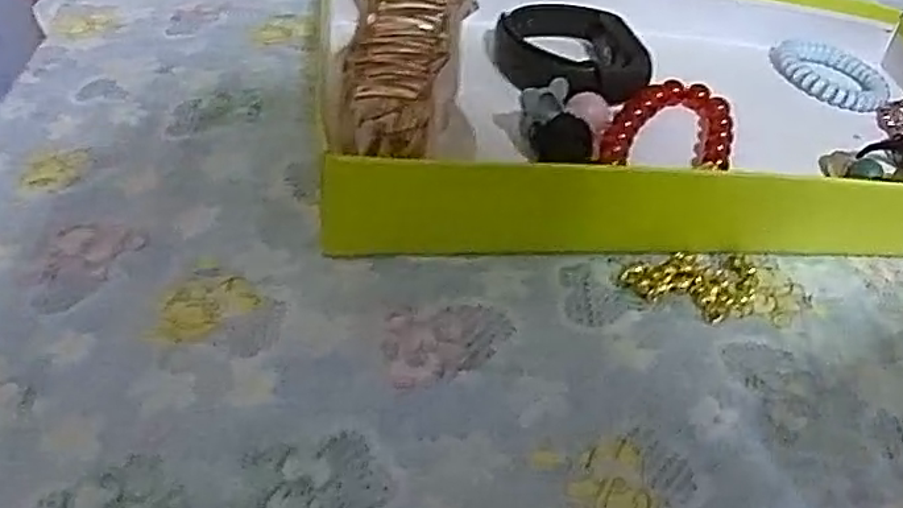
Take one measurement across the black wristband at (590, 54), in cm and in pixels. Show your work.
True span ≈ 6.0 cm
Endpoints: (492, 38), (651, 64)
Span in pixels = √((651 − 492)² + (64 − 38)²) = 161 px
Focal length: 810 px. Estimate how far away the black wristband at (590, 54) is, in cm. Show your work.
Depth = focal length × true span / span in pixels = 810 × 6.0 / 161 = 30.2 cm
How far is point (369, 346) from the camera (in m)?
0.200
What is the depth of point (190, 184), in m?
0.233
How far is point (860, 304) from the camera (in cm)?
24.0
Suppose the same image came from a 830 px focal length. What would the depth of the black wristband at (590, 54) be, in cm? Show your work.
Depth = focal length × true span / span in pixels = 830 × 6.0 / 161 = 30.9 cm
